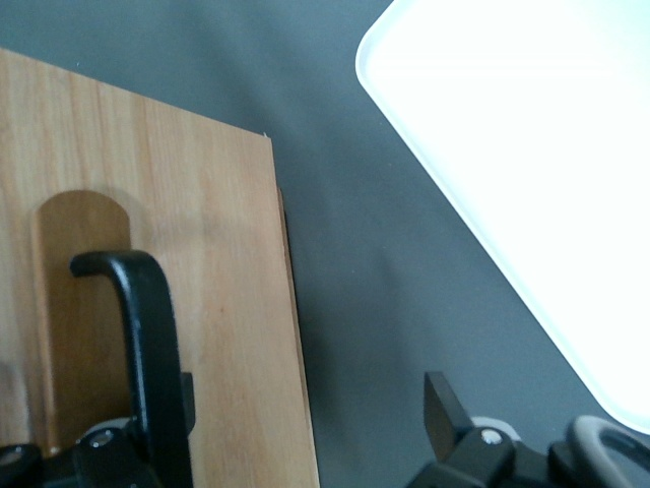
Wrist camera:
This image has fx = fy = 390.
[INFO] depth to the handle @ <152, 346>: 110 millimetres.
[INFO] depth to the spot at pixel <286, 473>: 196 millimetres.
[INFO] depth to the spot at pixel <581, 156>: 275 millimetres.
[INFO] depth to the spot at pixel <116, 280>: 112 millimetres.
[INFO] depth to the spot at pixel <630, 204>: 261 millimetres.
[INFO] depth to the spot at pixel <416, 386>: 346 millimetres.
